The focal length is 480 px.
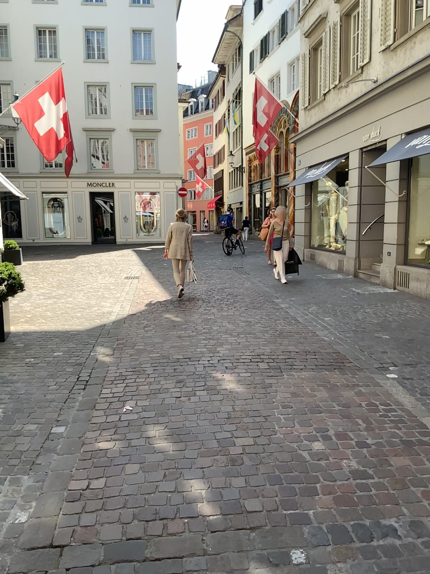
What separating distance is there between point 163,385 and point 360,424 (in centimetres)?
173

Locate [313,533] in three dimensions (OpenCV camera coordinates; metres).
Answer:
(0.47, 1.20, 2.31)

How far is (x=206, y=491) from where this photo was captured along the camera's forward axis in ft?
8.79

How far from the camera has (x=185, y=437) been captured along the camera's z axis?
3309mm

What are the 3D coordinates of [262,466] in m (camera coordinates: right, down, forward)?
(0.28, 1.10, 2.92)

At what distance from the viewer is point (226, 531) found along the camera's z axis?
235cm

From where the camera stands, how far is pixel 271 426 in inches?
136

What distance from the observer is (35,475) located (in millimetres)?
2902

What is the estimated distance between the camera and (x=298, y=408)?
3779 millimetres

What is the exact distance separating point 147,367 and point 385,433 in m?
2.36

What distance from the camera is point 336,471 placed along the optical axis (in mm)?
2873

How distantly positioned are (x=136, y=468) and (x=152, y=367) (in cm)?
188

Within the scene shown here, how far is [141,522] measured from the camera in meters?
2.43

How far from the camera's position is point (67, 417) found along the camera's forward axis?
369 centimetres

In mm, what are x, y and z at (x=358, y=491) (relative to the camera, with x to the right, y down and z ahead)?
(796, 1148, 2670)

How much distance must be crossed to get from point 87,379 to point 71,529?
2.18 metres
